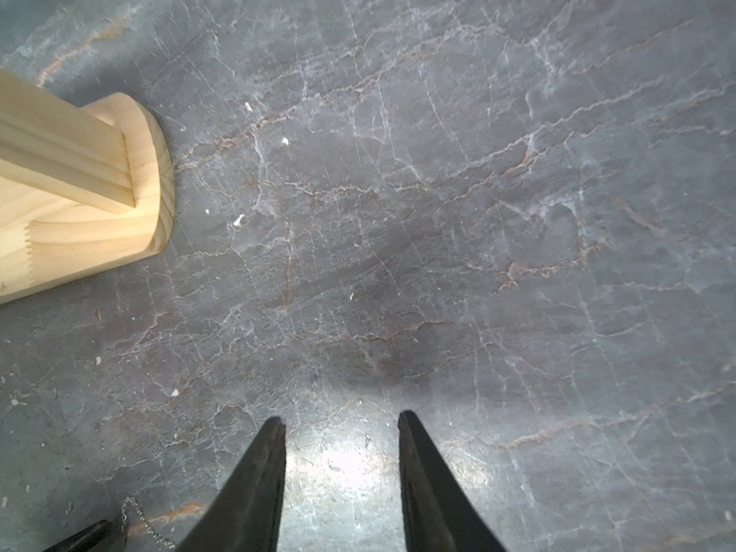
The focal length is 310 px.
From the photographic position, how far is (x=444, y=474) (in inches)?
2.91

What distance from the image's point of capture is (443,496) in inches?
2.67

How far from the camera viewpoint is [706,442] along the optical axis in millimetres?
147

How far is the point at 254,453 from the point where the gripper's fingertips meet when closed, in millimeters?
29

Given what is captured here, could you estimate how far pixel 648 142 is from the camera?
15.4cm

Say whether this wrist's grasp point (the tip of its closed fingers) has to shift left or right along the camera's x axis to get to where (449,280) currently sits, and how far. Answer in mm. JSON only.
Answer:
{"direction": "right", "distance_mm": 48}

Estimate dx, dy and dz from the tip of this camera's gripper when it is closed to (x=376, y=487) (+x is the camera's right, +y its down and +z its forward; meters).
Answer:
(0.012, 0.049, 0.060)

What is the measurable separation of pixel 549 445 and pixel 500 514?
0.123ft

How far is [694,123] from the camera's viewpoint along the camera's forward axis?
153 mm

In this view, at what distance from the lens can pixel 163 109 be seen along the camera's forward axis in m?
0.175

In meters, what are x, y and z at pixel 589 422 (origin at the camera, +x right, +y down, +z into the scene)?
(0.099, 0.061, 0.151)

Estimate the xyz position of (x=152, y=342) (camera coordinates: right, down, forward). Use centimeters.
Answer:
(-12.6, 3.6, 17.0)

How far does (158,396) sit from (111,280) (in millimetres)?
72

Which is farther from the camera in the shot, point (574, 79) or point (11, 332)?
point (11, 332)

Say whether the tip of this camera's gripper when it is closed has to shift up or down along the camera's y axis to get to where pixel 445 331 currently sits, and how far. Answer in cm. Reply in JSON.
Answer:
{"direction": "up", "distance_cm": 2.3}

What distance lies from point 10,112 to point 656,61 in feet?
0.921

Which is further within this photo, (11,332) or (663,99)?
(11,332)

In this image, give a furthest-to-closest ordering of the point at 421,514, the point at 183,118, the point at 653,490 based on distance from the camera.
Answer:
1. the point at 183,118
2. the point at 653,490
3. the point at 421,514

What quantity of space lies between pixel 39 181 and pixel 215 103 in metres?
0.094

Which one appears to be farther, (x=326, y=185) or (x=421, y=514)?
(x=326, y=185)

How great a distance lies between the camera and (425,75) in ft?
0.538

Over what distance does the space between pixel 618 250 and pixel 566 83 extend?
79 mm

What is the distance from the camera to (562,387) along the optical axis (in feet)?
0.499

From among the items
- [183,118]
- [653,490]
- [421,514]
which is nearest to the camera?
[421,514]

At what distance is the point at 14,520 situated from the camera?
0.564ft

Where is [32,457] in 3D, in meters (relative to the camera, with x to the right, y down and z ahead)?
(-0.205, 0.104, 0.173)

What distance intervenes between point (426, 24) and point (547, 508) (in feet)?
0.750
